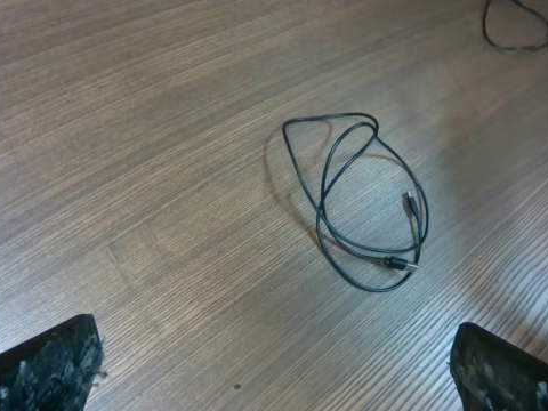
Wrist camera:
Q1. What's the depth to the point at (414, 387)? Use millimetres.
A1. 370 millimetres.

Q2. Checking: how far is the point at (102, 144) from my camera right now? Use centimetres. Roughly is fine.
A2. 34 centimetres.

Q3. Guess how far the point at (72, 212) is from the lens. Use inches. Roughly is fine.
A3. 12 inches.

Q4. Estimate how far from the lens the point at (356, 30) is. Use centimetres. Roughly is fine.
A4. 47 centimetres.

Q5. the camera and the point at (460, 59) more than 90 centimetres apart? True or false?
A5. False.

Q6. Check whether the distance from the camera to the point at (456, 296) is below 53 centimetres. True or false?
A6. True.

